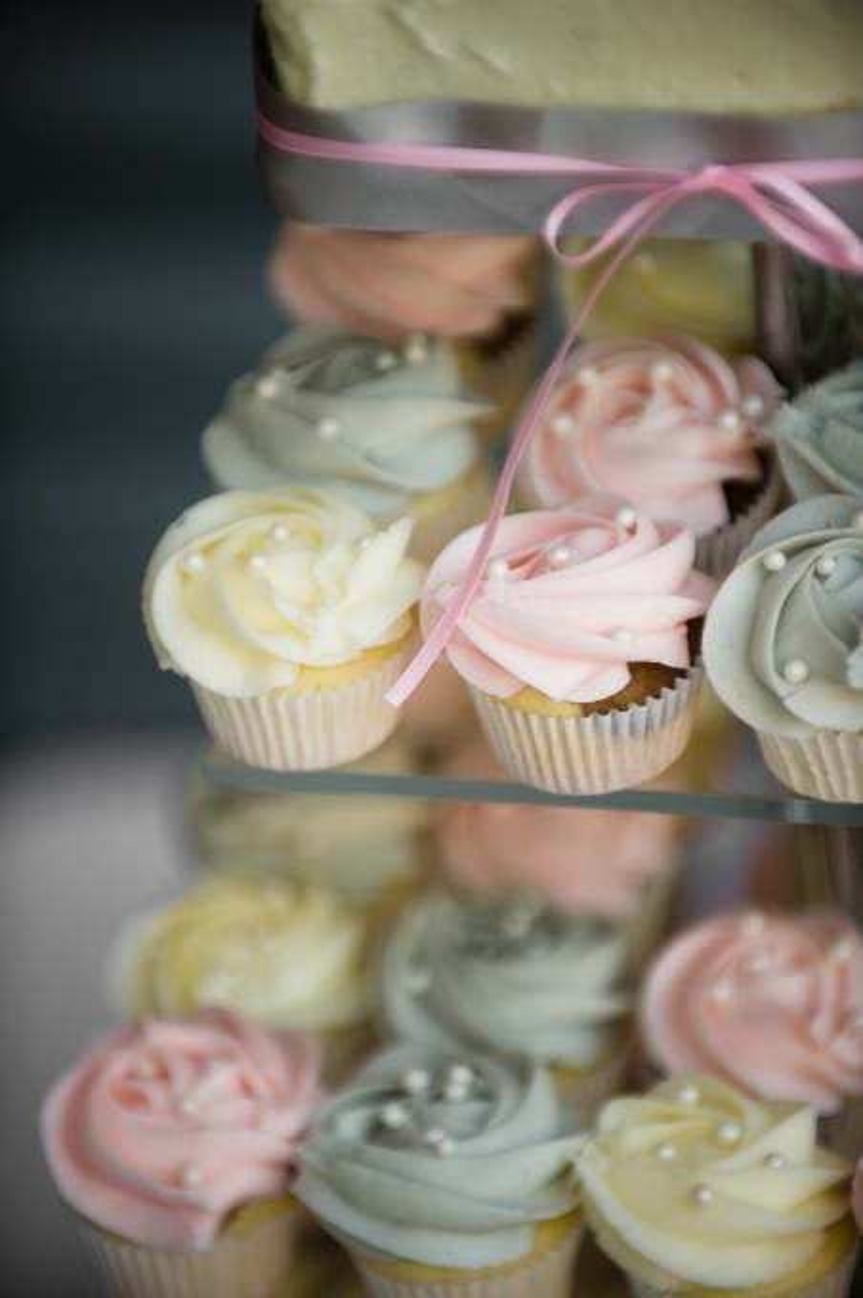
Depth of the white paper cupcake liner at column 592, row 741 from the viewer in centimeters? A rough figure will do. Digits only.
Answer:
59
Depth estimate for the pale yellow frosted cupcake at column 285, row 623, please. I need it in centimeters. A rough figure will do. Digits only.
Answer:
61
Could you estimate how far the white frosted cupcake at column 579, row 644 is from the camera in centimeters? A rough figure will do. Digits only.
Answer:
57
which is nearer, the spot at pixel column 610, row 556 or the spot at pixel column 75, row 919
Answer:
spot at pixel column 610, row 556
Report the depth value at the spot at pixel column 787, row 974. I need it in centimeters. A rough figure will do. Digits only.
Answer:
67
